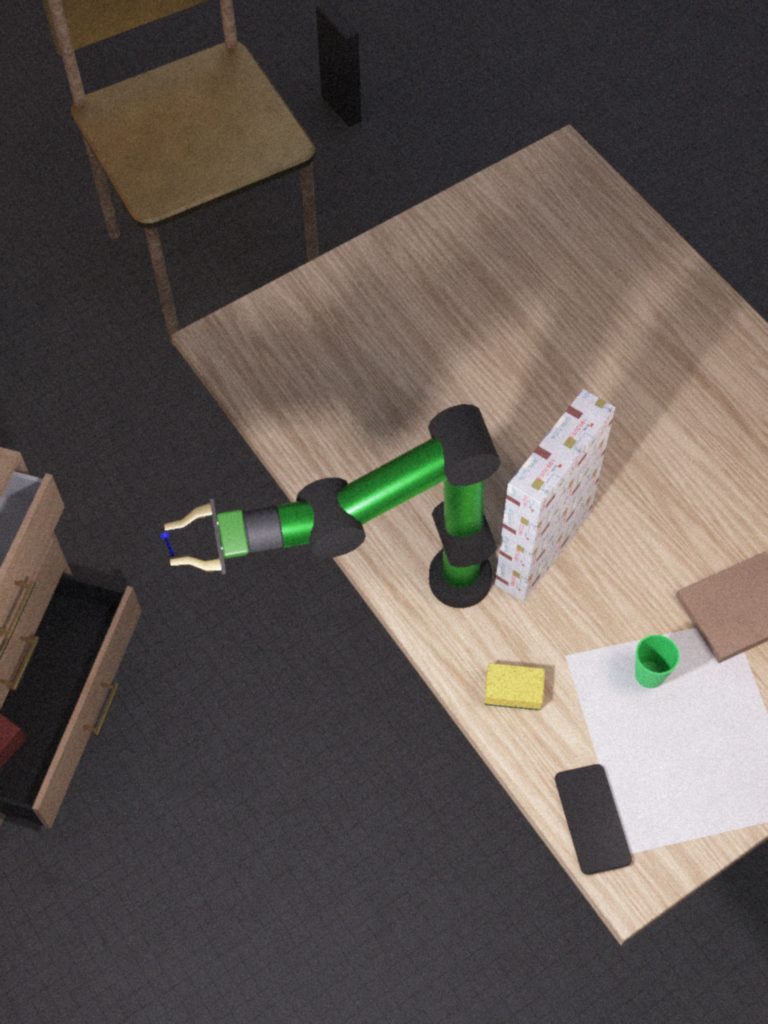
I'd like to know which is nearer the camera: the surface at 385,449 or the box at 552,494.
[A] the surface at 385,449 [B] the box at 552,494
[B]
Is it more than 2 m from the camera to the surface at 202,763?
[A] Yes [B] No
[A]
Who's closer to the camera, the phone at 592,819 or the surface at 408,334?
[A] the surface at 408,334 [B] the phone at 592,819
[B]
